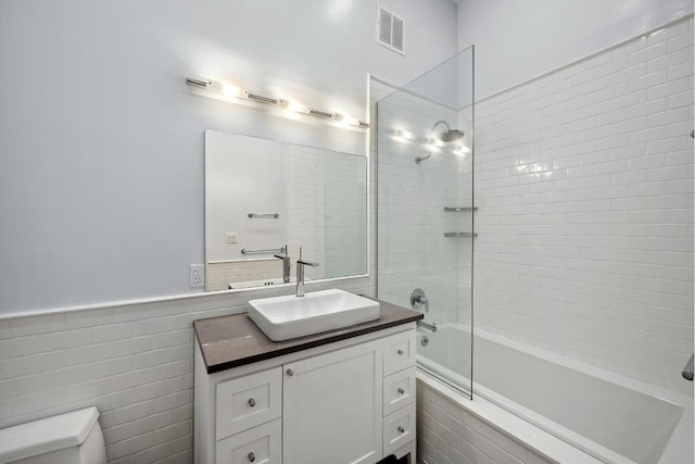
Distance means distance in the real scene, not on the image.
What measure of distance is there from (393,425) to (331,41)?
2.35m

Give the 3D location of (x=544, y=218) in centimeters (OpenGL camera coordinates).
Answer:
(139, 9, -208)

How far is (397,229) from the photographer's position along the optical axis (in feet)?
7.17

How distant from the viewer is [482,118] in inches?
98.5

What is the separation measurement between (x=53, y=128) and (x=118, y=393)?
119 cm

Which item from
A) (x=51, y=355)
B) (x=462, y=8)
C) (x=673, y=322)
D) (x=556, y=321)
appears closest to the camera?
(x=51, y=355)

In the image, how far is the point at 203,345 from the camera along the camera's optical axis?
3.99ft

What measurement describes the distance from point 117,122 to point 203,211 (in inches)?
21.0

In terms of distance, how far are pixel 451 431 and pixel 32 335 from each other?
1.98 meters

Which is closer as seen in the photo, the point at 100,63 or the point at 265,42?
the point at 100,63

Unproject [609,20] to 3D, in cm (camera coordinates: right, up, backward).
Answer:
(158, 127, -178)

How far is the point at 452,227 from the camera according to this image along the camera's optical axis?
2068mm

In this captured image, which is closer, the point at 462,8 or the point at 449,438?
the point at 449,438

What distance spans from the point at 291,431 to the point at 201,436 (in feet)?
1.27

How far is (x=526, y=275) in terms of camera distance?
220 cm

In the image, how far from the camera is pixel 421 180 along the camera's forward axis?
6.84 feet

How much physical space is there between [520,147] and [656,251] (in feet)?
3.40

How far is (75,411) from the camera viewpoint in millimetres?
1267

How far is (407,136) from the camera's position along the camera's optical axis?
2.09 meters

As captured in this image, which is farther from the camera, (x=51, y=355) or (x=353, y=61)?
(x=353, y=61)

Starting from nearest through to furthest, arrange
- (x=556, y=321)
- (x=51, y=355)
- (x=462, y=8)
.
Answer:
(x=51, y=355) < (x=556, y=321) < (x=462, y=8)

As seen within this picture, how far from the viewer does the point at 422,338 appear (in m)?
1.94

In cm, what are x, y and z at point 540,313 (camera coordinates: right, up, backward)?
(138, -58, -212)
